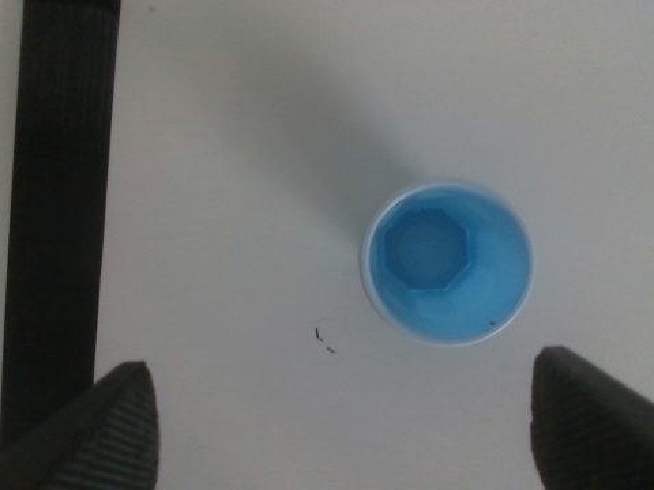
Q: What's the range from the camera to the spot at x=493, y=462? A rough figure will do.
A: Around 13 in.
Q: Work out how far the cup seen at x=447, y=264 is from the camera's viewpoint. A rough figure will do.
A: Around 13 in.
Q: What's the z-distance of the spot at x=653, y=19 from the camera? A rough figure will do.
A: Around 13 in.
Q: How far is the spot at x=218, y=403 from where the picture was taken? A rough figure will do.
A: Around 13 in.
